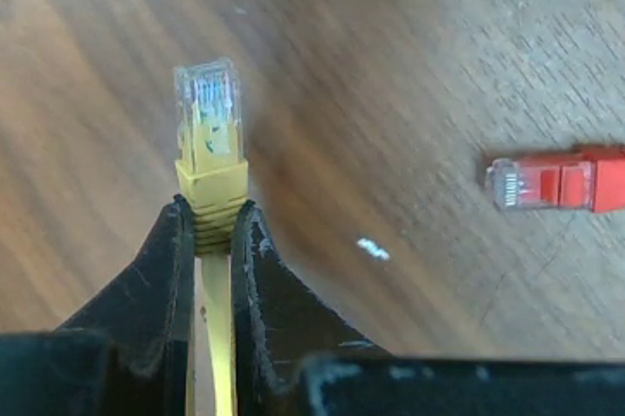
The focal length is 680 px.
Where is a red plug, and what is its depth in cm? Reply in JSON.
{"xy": [591, 179], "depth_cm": 15.5}
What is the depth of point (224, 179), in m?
0.134
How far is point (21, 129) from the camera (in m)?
0.204
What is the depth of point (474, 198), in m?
0.174
